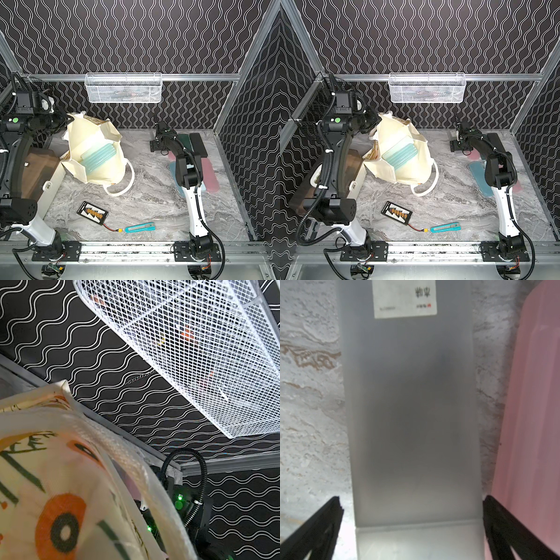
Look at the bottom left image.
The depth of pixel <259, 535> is 0.844 meters.
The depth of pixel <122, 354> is 0.527 meters.
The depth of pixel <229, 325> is 0.275 meters.
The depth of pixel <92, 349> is 0.511 meters.
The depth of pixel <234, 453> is 0.931 meters.
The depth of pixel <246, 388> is 0.368 meters.
